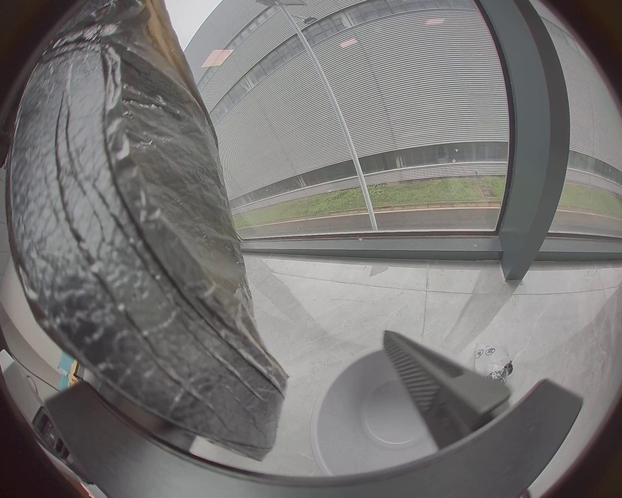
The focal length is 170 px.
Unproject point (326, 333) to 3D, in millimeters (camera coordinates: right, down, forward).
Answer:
(49, 264, 498)

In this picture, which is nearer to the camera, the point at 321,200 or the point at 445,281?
the point at 445,281

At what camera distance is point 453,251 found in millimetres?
437

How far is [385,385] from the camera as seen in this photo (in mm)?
316

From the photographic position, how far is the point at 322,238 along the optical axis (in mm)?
779

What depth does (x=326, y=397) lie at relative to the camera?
189 millimetres

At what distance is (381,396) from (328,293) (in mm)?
372

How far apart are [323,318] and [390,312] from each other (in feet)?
0.709

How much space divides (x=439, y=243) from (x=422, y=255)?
0.232ft

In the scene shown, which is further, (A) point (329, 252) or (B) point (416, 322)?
(A) point (329, 252)

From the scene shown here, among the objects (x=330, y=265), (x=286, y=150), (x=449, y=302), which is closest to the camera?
(x=449, y=302)

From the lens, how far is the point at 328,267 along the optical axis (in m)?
0.698

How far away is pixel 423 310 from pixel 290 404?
0.465 m

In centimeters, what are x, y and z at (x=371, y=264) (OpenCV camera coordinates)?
(23.0, 5.3, 61.4)

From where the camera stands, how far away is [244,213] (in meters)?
0.858

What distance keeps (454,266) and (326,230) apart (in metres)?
0.512

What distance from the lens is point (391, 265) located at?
0.567 meters

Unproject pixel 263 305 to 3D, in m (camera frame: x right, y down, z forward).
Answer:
(-0.209, 0.243, 0.698)

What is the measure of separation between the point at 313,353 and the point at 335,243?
1.445ft

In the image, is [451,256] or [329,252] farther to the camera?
[329,252]

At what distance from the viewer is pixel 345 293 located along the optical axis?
57.5cm

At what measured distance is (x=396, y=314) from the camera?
441mm

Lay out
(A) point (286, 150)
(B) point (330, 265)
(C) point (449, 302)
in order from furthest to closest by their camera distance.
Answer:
(B) point (330, 265), (A) point (286, 150), (C) point (449, 302)
